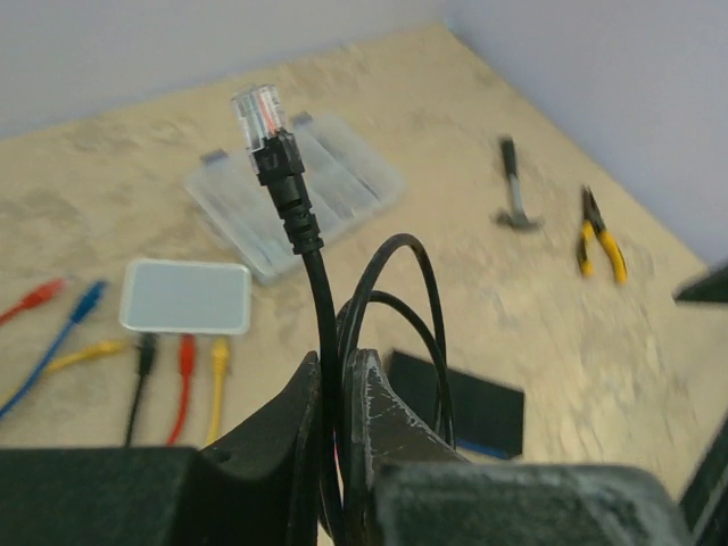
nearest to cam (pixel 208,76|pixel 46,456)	Pixel 46,456.
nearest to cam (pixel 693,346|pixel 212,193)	Pixel 212,193.
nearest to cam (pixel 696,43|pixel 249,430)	Pixel 249,430.
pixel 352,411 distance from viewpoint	95mm.
